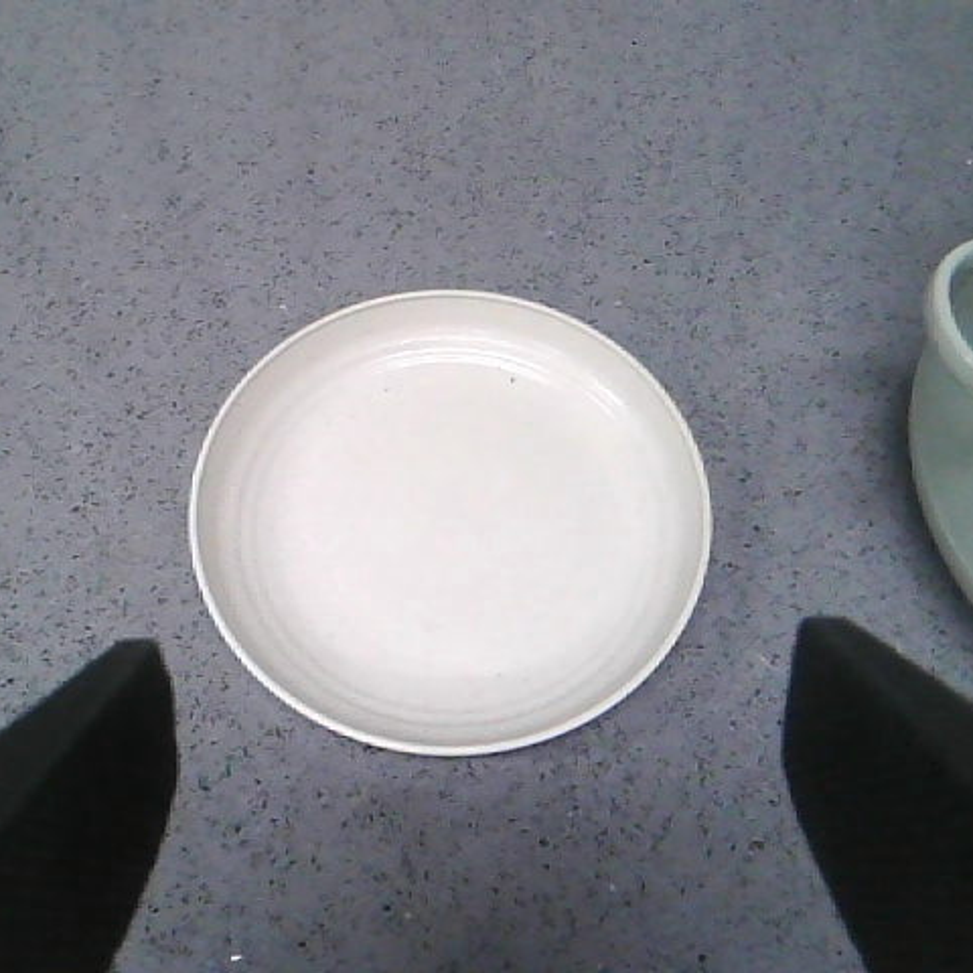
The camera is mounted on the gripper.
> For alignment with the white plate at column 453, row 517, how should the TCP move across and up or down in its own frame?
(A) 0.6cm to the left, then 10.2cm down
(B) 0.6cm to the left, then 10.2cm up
(A)
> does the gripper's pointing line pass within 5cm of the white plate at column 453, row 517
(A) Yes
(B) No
(B)
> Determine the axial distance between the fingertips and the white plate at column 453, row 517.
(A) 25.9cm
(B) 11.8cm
(A)
